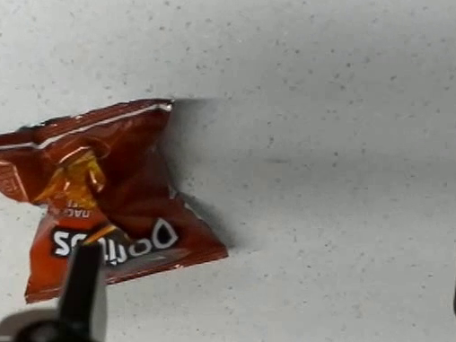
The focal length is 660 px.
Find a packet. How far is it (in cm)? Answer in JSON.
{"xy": [78, 164], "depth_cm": 37.6}
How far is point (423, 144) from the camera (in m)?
0.444
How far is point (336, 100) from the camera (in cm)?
42.9
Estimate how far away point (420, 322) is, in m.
0.506
